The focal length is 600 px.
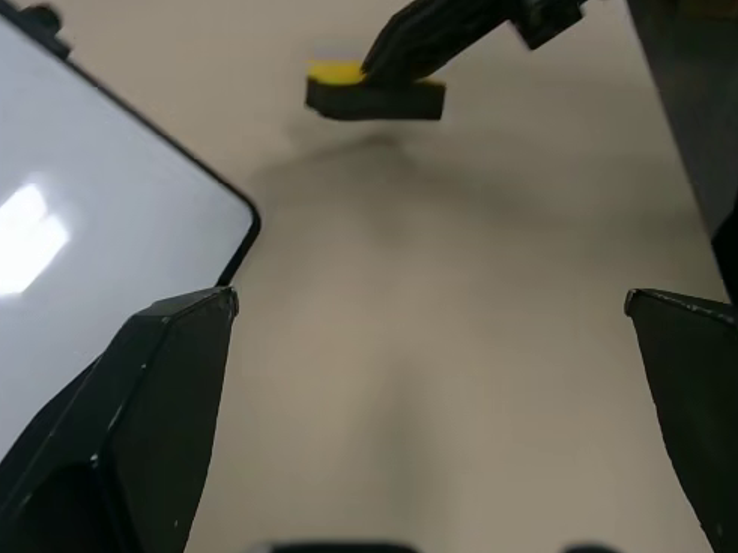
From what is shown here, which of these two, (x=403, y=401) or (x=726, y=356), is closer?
(x=726, y=356)

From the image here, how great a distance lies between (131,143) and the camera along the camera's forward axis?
23.8cm

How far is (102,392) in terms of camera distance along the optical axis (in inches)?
2.57

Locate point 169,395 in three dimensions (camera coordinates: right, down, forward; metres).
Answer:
(-0.024, 0.014, 0.072)

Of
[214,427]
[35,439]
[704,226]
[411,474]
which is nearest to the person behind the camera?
[35,439]

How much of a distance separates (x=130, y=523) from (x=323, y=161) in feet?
0.901

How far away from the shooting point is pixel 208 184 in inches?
10.18

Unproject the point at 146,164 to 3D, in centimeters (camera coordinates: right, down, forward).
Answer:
(-9.0, -4.5, 24.0)

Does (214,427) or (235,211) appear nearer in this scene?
(214,427)

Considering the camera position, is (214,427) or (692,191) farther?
(692,191)

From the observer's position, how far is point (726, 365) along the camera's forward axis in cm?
7.4

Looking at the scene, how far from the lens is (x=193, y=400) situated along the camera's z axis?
0.265 feet

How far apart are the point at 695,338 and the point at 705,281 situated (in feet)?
0.669

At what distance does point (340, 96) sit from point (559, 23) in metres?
0.107

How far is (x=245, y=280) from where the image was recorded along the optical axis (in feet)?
0.857

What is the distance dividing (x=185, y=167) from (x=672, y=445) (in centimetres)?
21.8

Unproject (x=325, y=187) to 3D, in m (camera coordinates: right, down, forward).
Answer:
(-0.023, -0.046, 0.307)

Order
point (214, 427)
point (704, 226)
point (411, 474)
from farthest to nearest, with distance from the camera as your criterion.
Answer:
point (704, 226)
point (411, 474)
point (214, 427)

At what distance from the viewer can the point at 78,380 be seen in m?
0.070

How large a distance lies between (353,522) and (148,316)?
12.7cm

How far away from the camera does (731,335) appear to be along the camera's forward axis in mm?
73

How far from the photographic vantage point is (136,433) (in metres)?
0.064

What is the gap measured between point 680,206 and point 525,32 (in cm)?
13.3
